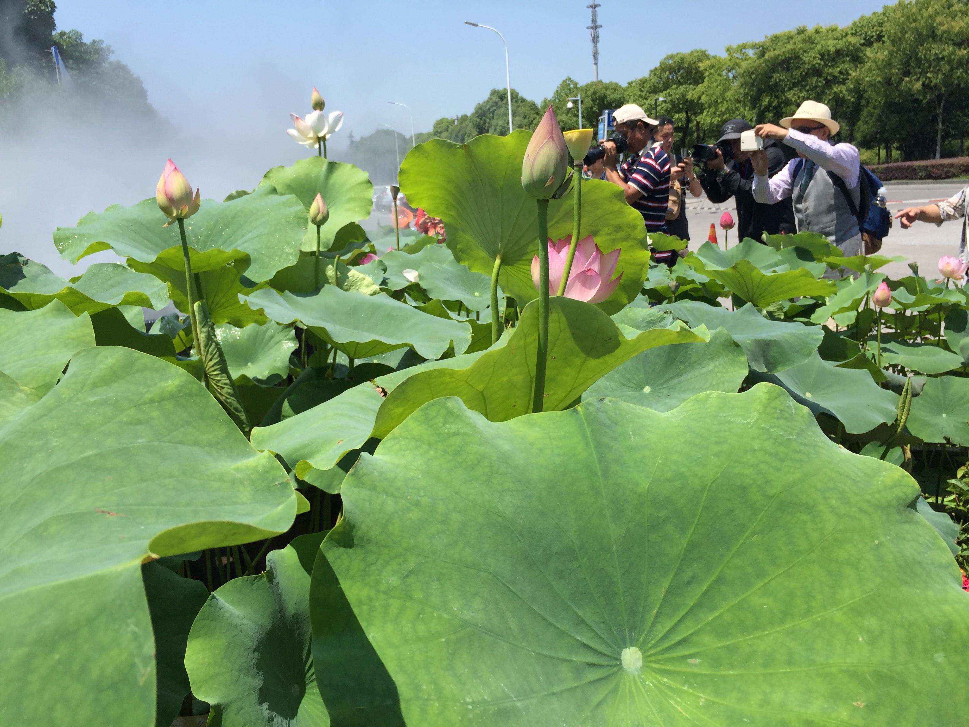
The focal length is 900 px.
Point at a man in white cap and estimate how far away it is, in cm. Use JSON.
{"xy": [641, 170], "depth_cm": 442.4}
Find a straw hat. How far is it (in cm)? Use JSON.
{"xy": [813, 115], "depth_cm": 459.7}
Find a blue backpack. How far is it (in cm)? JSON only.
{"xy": [868, 205], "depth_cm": 452.8}
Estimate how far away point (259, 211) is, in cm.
256.2
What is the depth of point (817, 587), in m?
1.629
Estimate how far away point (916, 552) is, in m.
1.654
